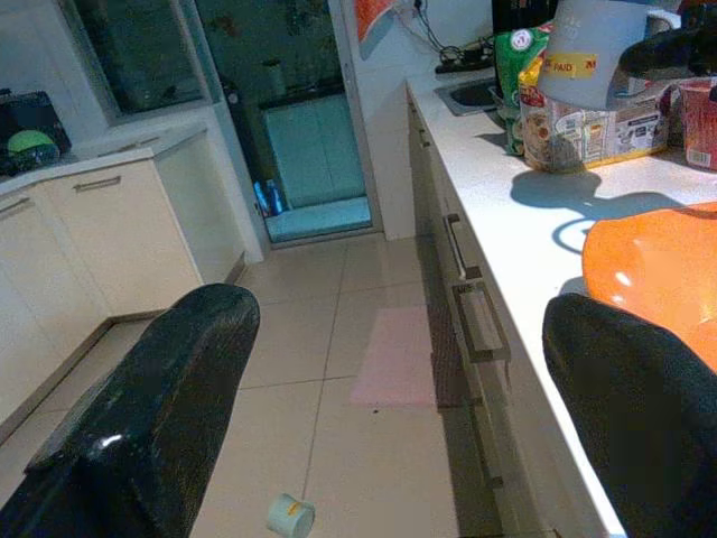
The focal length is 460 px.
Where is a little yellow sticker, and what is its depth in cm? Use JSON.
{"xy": [564, 64], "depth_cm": 34.1}
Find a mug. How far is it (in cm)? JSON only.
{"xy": [594, 30], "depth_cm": 31.6}
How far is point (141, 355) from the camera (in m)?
0.068
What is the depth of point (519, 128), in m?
0.581
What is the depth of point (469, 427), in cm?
106.3
